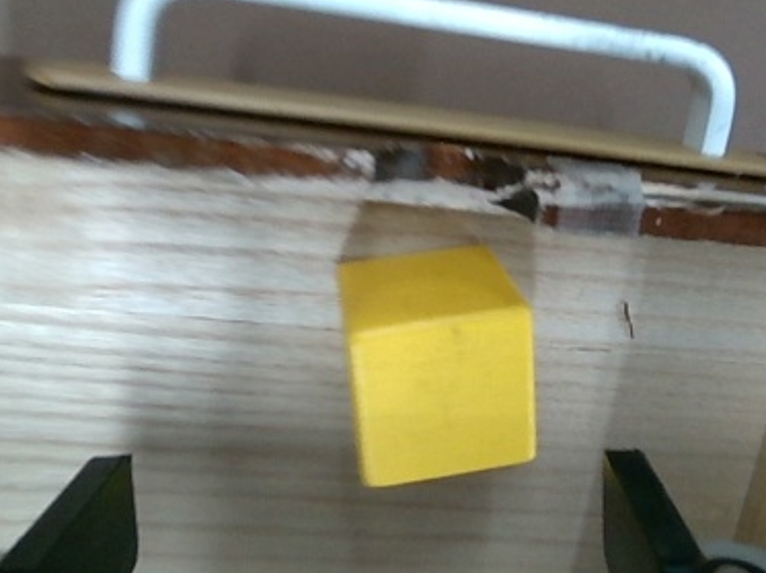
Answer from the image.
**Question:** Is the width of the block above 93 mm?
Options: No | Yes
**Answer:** No

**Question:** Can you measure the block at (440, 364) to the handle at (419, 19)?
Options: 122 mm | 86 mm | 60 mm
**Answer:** 86 mm

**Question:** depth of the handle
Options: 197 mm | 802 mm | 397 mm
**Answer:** 197 mm

